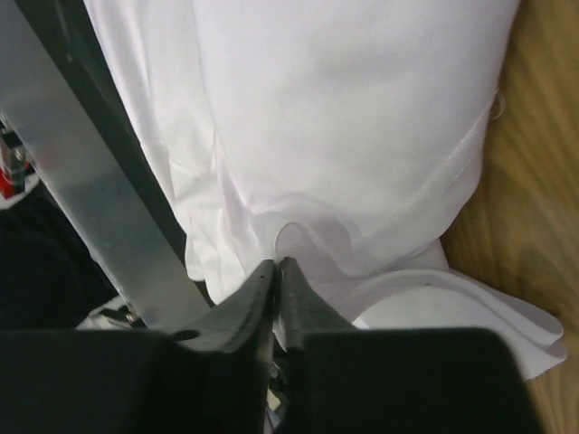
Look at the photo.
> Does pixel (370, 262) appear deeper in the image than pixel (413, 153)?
yes
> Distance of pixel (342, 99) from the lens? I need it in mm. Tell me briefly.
I'd estimate 134mm.
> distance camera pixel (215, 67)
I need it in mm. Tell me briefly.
161mm or so.
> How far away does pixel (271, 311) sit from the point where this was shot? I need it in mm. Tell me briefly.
Somewhere near 108mm.
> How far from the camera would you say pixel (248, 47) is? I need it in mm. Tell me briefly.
Around 145mm.
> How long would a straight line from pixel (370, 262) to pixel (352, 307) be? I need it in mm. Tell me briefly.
22mm or so.
